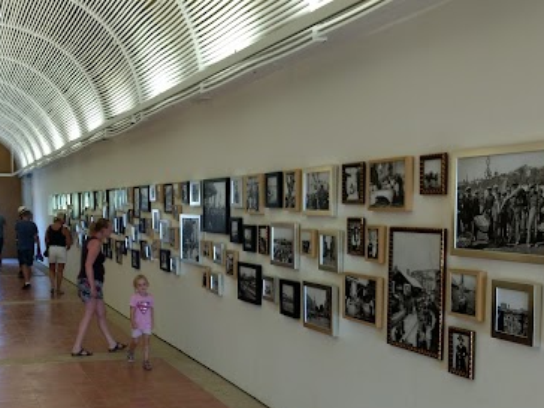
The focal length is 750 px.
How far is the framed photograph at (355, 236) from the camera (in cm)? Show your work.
Edges: (356, 217), (355, 255)
Physical size ≈ 31.6 cm
Size in the image = sqrt((356 - 355)^2 + (255 - 217)^2) = 38 px
Depth = focal length * physical size / size in the image = 750 * 31.6 / 38 = 623.7 cm
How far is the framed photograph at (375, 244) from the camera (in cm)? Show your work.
Edges: (377, 225), (376, 262)
Physical size ≈ 29.7 cm
Size in the image = sqrt((377 - 376)^2 + (262 - 225)^2) = 37 px
Depth = focal length * physical size / size in the image = 750 * 29.7 / 37 = 602.0 cm
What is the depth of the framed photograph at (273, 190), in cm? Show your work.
Edges: (273, 172), (273, 208)
Physical size ≈ 37.4 cm
Size in the image = 208 - 172 = 36 px
Depth = focal length * physical size / size in the image = 750 * 37.4 / 36 = 779.2 cm
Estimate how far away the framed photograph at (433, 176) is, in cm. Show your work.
Edges: (433, 153), (433, 195)
Physical size ≈ 28.8 cm
Size in the image = 195 - 153 = 42 px
Depth = focal length * physical size / size in the image = 750 * 28.8 / 42 = 514.3 cm
